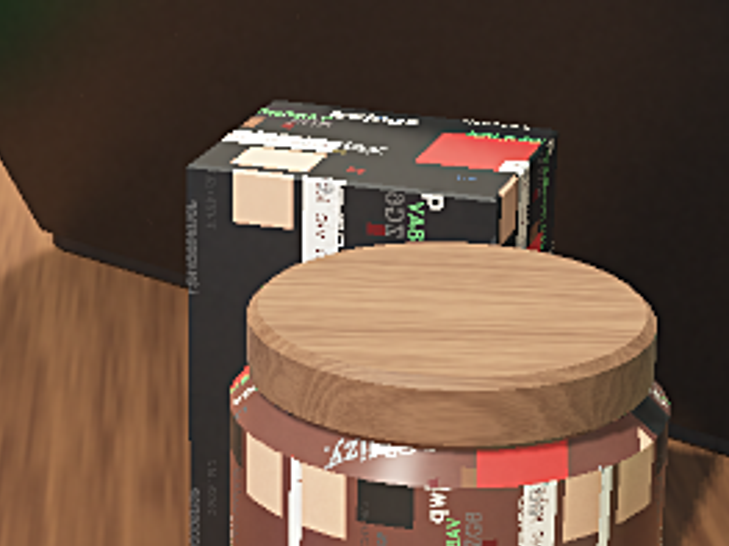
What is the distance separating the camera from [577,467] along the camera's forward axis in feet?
1.516

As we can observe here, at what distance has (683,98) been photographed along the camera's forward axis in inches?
25.50

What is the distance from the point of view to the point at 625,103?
66.5 centimetres

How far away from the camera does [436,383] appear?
453mm

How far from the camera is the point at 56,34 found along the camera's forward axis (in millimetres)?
821

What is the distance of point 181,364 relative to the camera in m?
0.832
